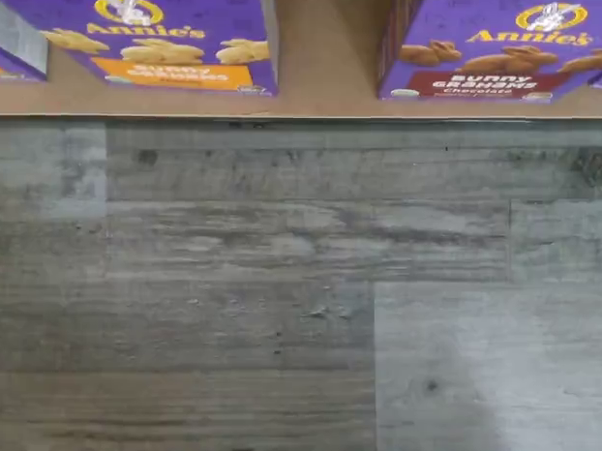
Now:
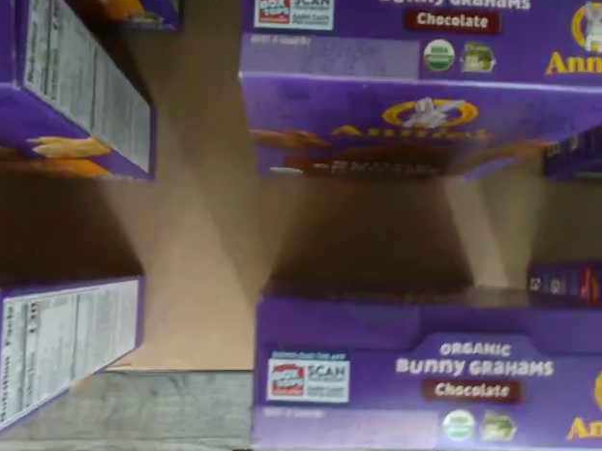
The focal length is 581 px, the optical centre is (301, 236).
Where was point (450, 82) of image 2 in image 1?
out of view
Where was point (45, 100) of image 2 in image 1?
out of view
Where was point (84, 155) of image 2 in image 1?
out of view
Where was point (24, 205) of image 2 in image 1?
out of view
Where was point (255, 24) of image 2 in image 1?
out of view
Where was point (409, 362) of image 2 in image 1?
out of view
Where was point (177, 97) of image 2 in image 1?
out of view
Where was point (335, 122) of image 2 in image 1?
out of view
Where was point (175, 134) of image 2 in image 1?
out of view
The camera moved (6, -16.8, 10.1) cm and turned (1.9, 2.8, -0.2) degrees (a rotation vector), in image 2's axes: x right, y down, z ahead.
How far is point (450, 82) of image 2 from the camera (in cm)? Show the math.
In image 1: out of view, so can't triangulate
Depth ≈ 19.1 cm
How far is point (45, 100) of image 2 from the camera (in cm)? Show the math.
In image 1: out of view, so can't triangulate
Depth ≈ 20.6 cm
